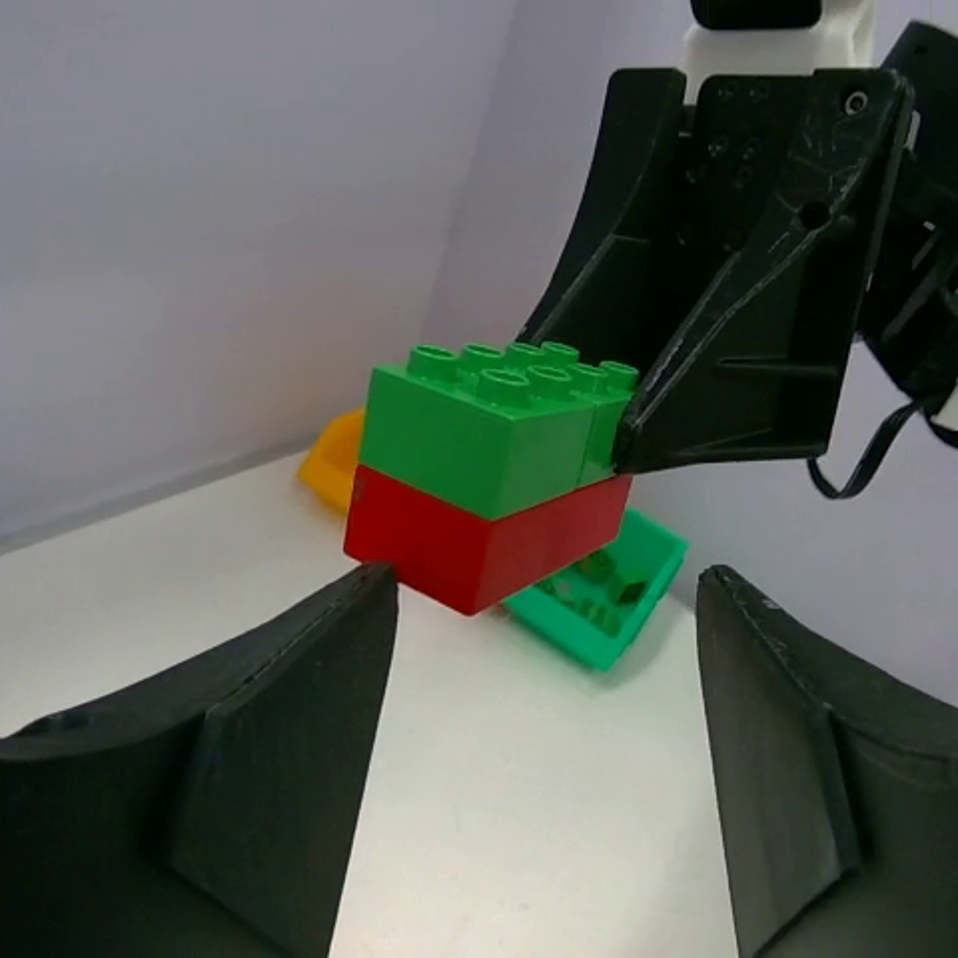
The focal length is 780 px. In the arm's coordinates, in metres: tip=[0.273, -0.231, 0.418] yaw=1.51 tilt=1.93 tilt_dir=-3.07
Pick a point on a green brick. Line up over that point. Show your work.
Green brick: pixel (485, 428)
Spot straight below the gripper: (539, 583)
Error right in the image ≈ -0.019 m
Error up in the image ≈ -0.002 m
Image right, in the arm's axes = (cos(yaw), sin(yaw)) = (cos(1.51), sin(1.51)) = (0.061, 0.998)
Image up, in the arm's axes = (-sin(yaw), cos(yaw)) = (-0.998, 0.061)
Move = error right × image right + error up × image up = -0.019 × (0.061, 0.998) + (-0.002) × (-0.998, 0.061) = (0.001, -0.019) m
Target = tip + move = (0.273, -0.231) + (0.001, -0.019) = (0.274, -0.250) m
Length of the move = √(0.001² + (-0.019)²) = 0.019 m
Lined up before moving (within 0.02 m)? 0.019 < 0.02, so yes
